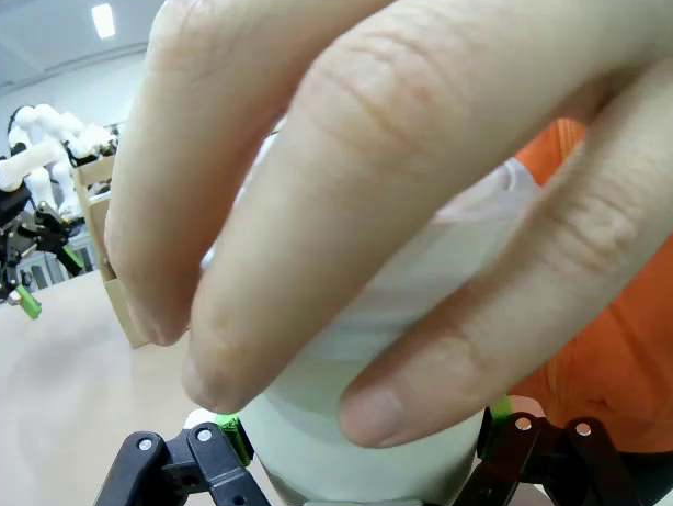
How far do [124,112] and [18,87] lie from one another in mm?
1881

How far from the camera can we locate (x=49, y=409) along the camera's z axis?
33.0 centimetres

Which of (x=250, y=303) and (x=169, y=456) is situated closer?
(x=250, y=303)

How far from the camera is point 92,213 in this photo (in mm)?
446

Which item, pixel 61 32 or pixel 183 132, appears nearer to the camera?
pixel 183 132

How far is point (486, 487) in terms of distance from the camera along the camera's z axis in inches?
2.99

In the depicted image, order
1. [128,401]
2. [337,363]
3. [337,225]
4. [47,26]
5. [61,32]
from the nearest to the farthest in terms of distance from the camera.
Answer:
[337,225]
[337,363]
[128,401]
[47,26]
[61,32]

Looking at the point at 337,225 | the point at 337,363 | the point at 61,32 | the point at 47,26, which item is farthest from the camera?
the point at 61,32

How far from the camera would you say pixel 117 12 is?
326.5 cm

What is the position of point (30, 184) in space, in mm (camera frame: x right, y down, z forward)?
(-1547, -353, 1580)

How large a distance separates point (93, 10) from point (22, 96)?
2.673m

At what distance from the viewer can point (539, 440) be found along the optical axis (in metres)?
0.089

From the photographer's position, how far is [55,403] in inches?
13.36

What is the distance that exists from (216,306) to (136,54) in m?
6.566

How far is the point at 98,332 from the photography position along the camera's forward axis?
489mm

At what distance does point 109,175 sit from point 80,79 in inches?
239.06

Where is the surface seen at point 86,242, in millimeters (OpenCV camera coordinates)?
(-1256, -62, 1737)

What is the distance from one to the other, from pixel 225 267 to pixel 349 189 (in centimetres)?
2.2

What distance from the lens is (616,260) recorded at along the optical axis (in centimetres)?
5.0

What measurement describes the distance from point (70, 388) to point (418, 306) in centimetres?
45.6

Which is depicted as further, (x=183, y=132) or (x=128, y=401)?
(x=128, y=401)

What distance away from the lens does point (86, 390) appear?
14.27 inches

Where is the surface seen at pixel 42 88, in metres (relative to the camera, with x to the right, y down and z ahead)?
(-4.381, -2.480, 4.437)
